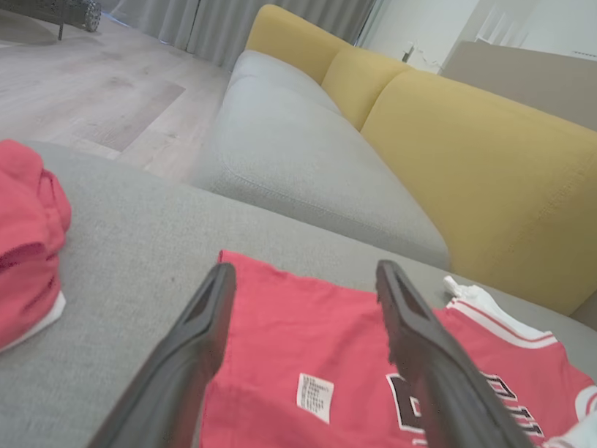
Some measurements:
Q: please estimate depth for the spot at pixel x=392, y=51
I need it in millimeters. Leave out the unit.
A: 2327
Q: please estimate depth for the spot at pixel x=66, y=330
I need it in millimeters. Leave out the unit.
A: 214
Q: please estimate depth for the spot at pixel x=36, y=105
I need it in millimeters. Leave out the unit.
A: 1176
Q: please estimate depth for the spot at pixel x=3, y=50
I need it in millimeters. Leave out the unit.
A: 1443
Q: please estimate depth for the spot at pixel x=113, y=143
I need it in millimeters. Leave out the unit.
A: 1181
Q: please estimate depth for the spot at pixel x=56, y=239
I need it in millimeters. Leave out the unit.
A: 230
